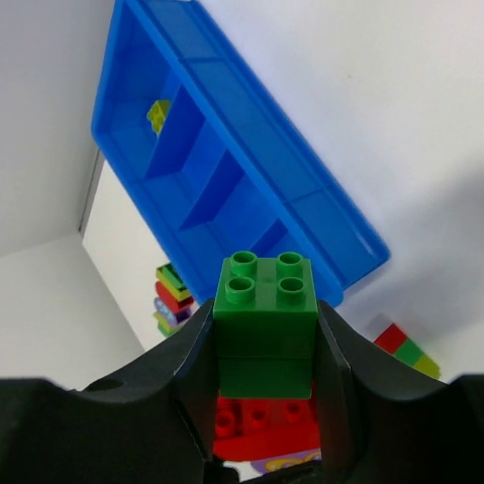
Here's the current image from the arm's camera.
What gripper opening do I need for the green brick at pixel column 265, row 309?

3.1 cm

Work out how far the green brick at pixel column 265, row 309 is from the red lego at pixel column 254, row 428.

8.6 cm

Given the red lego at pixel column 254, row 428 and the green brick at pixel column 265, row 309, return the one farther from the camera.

the red lego

